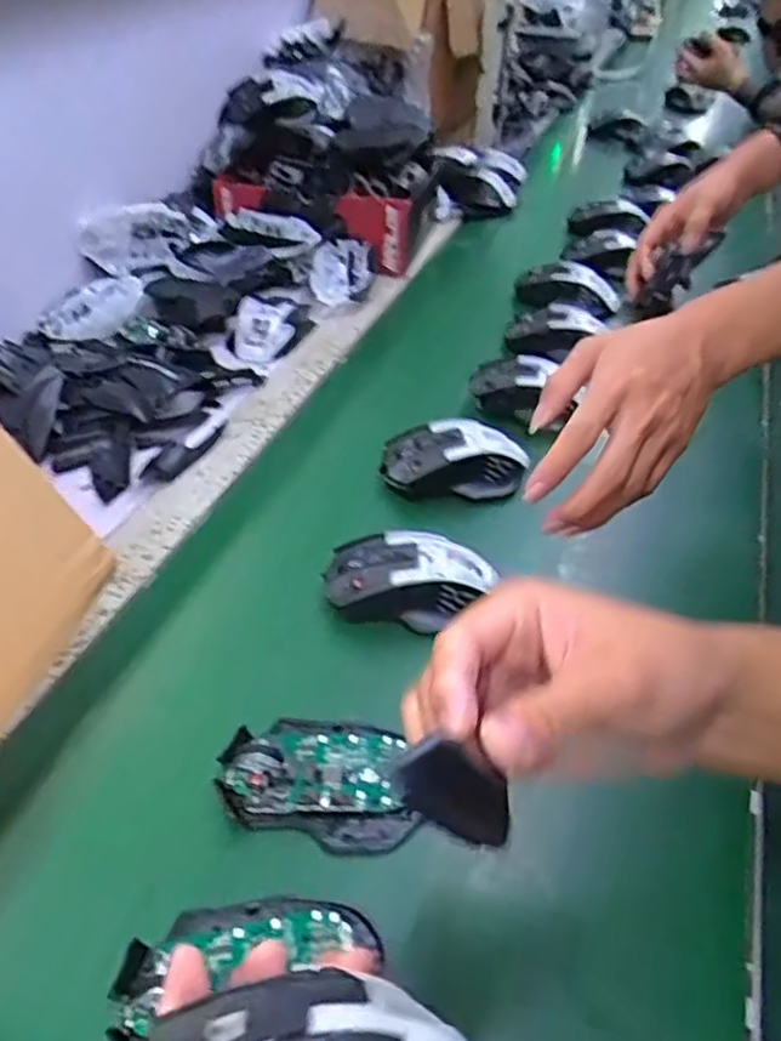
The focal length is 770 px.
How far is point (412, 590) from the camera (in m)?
0.503
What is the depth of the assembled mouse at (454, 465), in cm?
61.7
